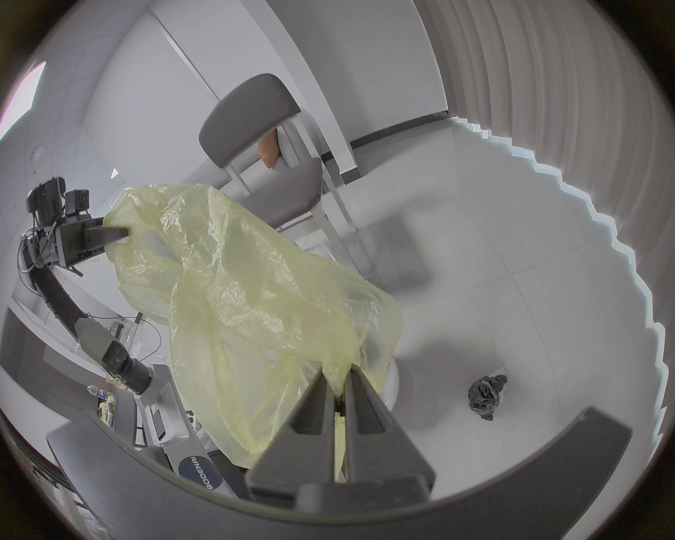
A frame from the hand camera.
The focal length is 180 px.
Along the viewing direction, how far away is pixel x=482, y=282?
a) 0.14 m
b) 0.27 m
c) 0.51 m
c

Between pixel x=362, y=124 and pixel x=389, y=240, which is further from where the shot was taken?
a) pixel x=389, y=240
b) pixel x=362, y=124
b

Camera-to-pixel x=440, y=360 range?
a) 0.89 m
b) 0.46 m
b

What is the depth value of pixel x=437, y=423?
a) 0.23 m
b) 0.15 m
c) 0.36 m
c

please estimate depth for pixel x=413, y=343
a) 2.56 m
b) 0.88 m
c) 0.52 m
d) 1.50 m
c

